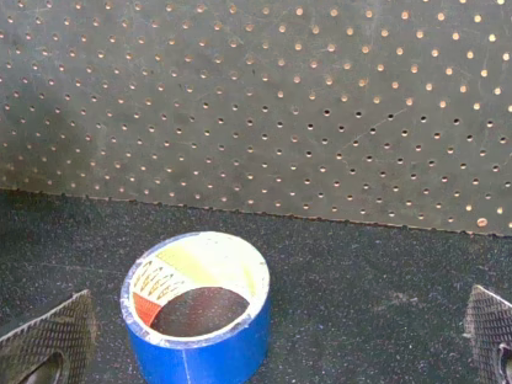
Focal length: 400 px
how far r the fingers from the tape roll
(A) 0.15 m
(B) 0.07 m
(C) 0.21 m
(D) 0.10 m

(C)

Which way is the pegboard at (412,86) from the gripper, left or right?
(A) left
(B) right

(B)

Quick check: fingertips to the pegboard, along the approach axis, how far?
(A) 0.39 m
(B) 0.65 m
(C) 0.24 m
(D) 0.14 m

(C)

